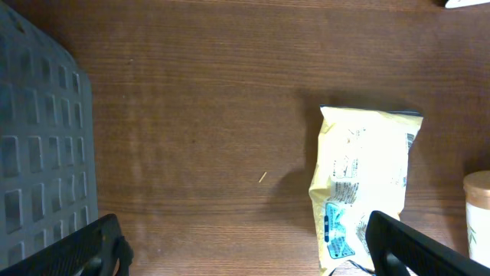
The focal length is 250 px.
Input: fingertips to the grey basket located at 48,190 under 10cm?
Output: no
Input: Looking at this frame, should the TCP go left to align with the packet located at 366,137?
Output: no
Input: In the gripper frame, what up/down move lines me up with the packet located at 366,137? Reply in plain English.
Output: For the arm to point straight at the packet located at 366,137, its up/down shift in the gripper's frame is 0.056m down.
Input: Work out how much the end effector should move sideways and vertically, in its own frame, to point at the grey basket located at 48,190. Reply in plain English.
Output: In the gripper's frame, pointing the fingers straight at the grey basket located at 48,190 calls for a shift of 0.174m to the left and 0.064m down.
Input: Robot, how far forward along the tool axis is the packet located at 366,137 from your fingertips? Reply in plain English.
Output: Projected onto the approach axis, the distance from the fingertips to the packet located at 366,137 comes to 0.194m.
